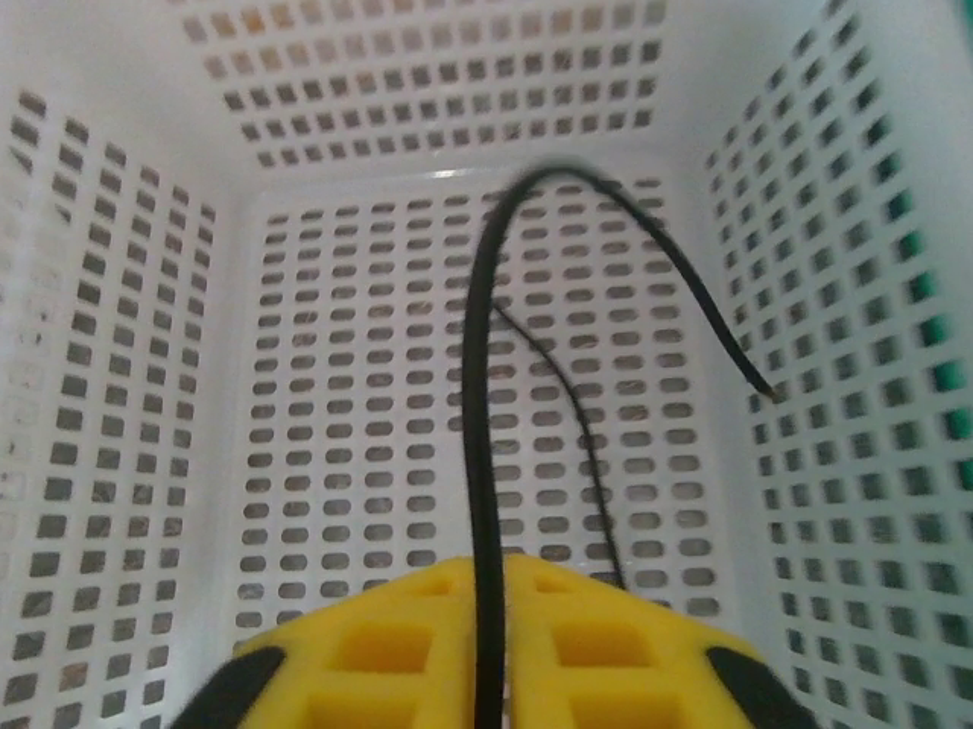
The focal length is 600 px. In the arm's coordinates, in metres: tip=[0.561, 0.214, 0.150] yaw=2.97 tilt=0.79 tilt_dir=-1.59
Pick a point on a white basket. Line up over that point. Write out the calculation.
White basket: at (248, 189)
Where the gripper would land: (544, 568)
Gap right in the image ~ -0.121 m
Gap up in the image ~ 0.152 m
Image right, in the arm's axes = (cos(yaw), sin(yaw)) = (cos(2.97), sin(2.97)) = (-0.985, 0.171)
Image up, in the arm's axes = (-sin(yaw), cos(yaw)) = (-0.171, -0.985)
Move = gap right * image right + gap up * image up = -0.121 * (-0.985, 0.171) + 0.152 * (-0.171, -0.985) = (0.093, -0.170) m
Target = tip + move = (0.561, 0.214) + (0.093, -0.170) = (0.654, 0.044) m
Distance to move = sqrt(0.093**2 + (-0.170)**2) = 0.194 m
Lined up before moving (within 0.02 m)? 0.194 >= 0.02, so no
